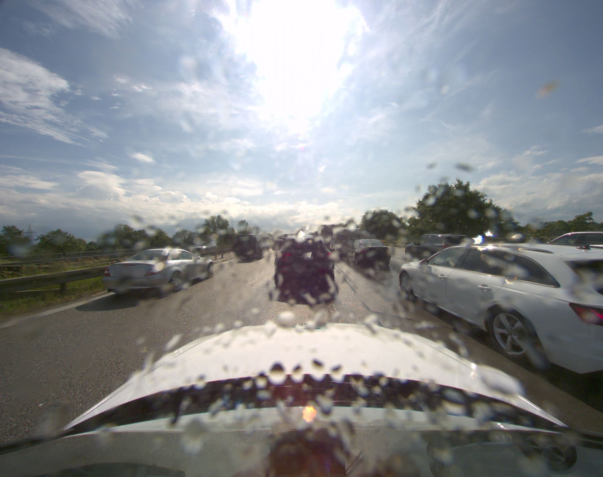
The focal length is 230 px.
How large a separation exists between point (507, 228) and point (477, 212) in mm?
6946

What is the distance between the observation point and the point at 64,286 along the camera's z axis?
628cm

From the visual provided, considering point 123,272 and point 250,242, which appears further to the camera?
point 250,242

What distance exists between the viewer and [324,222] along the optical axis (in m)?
42.3

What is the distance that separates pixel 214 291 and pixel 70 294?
395 cm

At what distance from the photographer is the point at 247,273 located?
401 inches

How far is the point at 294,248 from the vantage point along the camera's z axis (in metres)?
6.70

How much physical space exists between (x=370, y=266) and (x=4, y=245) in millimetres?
74904

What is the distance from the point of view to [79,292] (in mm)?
6474

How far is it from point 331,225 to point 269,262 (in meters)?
28.9

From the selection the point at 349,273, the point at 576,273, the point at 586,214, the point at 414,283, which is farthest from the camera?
the point at 586,214

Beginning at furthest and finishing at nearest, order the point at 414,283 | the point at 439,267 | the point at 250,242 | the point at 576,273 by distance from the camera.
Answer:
the point at 250,242 → the point at 414,283 → the point at 439,267 → the point at 576,273

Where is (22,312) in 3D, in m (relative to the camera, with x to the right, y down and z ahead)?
(-6.19, 1.62, 4.93)

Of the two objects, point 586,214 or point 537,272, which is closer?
point 537,272

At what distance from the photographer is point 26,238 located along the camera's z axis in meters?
50.6

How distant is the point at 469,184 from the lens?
29134 mm

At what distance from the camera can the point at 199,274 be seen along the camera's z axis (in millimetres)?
8257

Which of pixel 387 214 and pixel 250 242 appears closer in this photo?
pixel 250 242

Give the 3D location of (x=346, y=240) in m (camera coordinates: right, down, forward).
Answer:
(3.58, 0.28, 19.59)

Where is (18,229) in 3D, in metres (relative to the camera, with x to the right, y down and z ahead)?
(-62.47, -1.66, 49.16)

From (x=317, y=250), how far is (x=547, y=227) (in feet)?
96.2

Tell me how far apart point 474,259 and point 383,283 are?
12.3ft

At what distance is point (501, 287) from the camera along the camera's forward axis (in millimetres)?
2941
